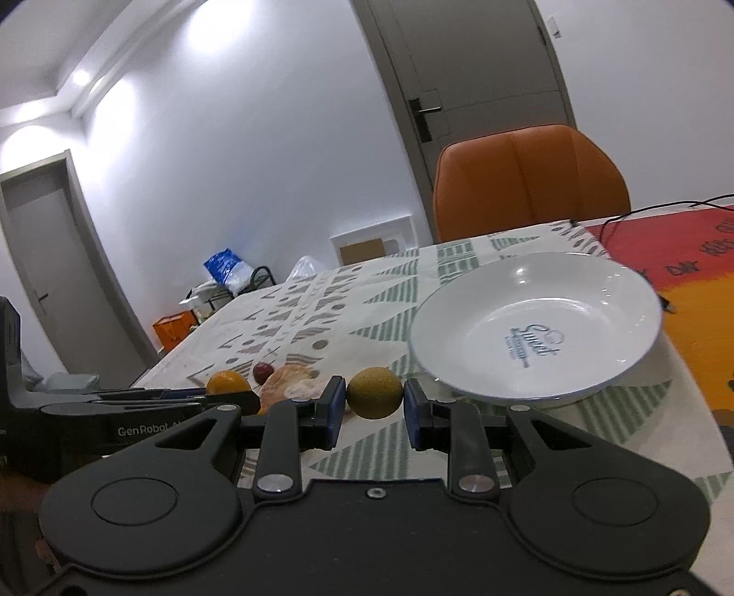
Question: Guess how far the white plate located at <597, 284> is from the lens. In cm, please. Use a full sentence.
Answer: Seen from the camera, the white plate located at <597, 284> lies at a depth of 26.8 cm.

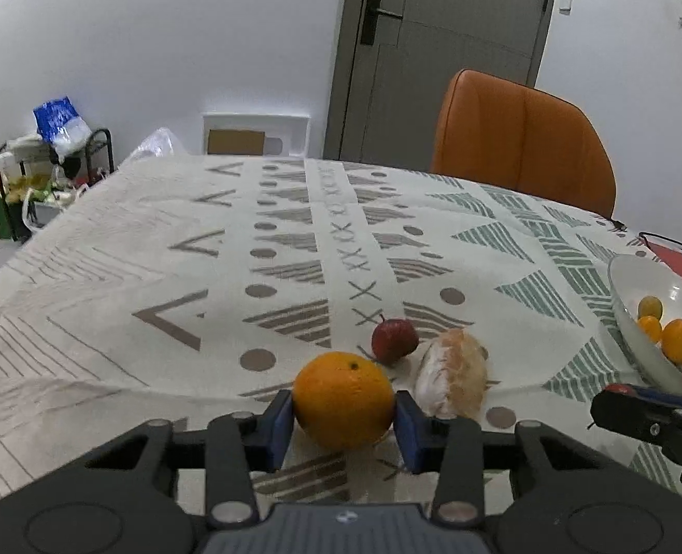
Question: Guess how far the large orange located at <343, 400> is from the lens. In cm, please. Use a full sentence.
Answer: Seen from the camera, the large orange located at <343, 400> lies at a depth of 13.5 cm.

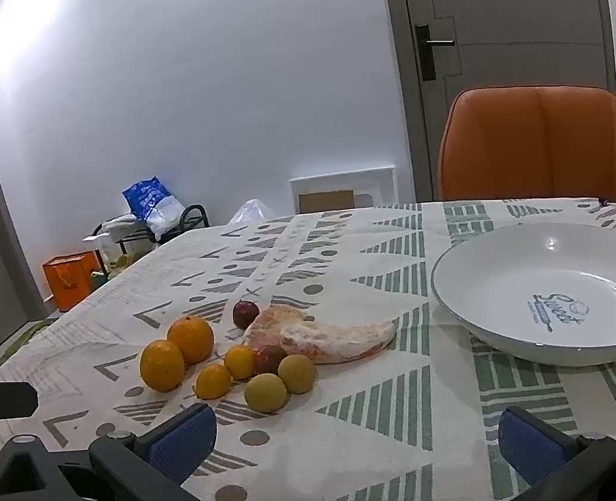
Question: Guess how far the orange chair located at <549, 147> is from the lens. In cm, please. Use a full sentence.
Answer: Seen from the camera, the orange chair located at <549, 147> lies at a depth of 78.5 cm.

